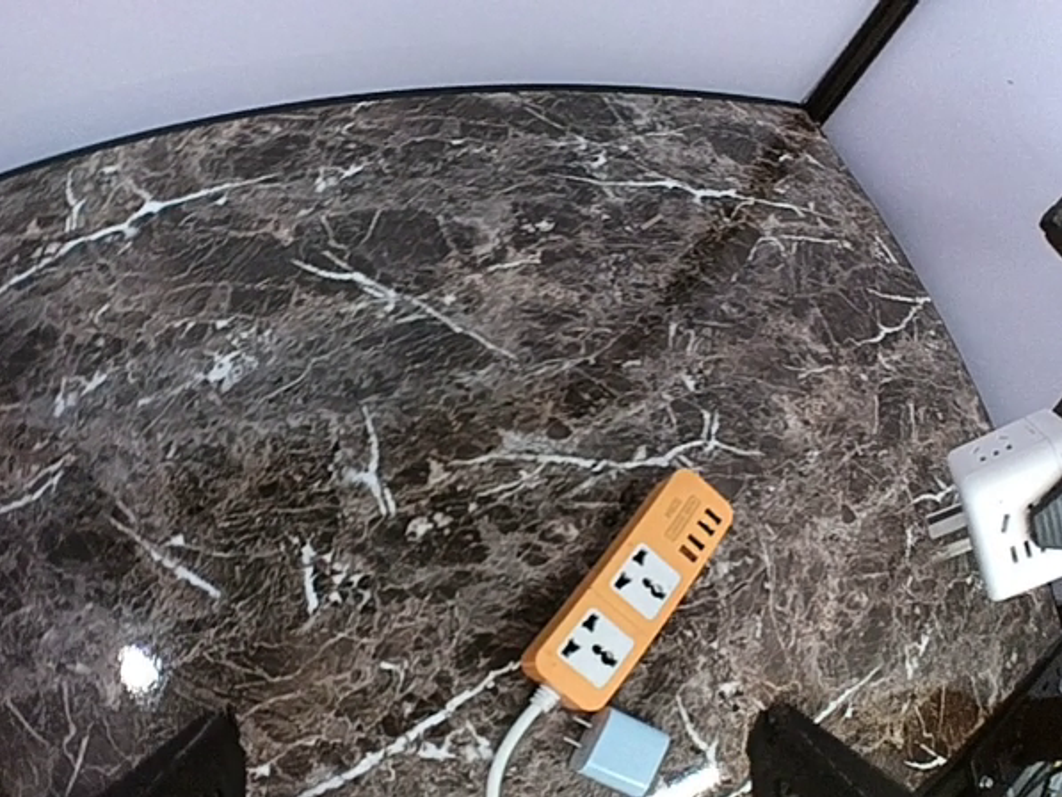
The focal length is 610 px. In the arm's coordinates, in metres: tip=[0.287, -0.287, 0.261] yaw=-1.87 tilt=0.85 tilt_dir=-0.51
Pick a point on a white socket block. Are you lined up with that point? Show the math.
White socket block: at (1005, 470)
Spot straight below the gripper: (396, 701)
Error right in the picture ≈ 0.202 m
Error up in the picture ≈ 0.067 m
Picture right, in the arm's axes = (cos(yaw), sin(yaw)) = (cos(-1.87), sin(-1.87)) = (-0.295, -0.956)
Picture up, in the arm's axes = (-sin(yaw), cos(yaw)) = (0.956, -0.295)
Move = error right · picture right + error up · picture up = 0.202 · (-0.295, -0.956) + 0.067 · (0.956, -0.295) = (0.004, -0.213) m
New position = tip + move = (0.287, -0.287) + (0.004, -0.213) = (0.291, -0.500) m
Length of the move = √(0.004² + (-0.213)²) = 0.213 m
Lined up (within 0.02 m)? 0.213 ≥ 0.02, so no
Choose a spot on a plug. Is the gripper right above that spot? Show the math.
Plug: at (621, 751)
Spot straight below the gripper: (396, 701)
Error right in the picture ≈ 0.120 m
Error up in the picture ≈ -0.031 m
Picture right, in the arm's axes = (cos(yaw), sin(yaw)) = (cos(-1.87), sin(-1.87)) = (-0.295, -0.956)
Picture up, in the arm's axes = (-sin(yaw), cos(yaw)) = (0.956, -0.295)
Move = error right · picture right + error up · picture up = 0.120 · (-0.295, -0.956) + (-0.031) · (0.956, -0.295) = (-0.065, -0.106) m
New position = tip + move = (0.287, -0.287) + (-0.065, -0.106) = (0.222, -0.393) m
Length of the move = √((-0.065)² + (-0.106)²) = 0.124 m
Lined up (within 0.02 m)? 0.124 ≥ 0.02, so no
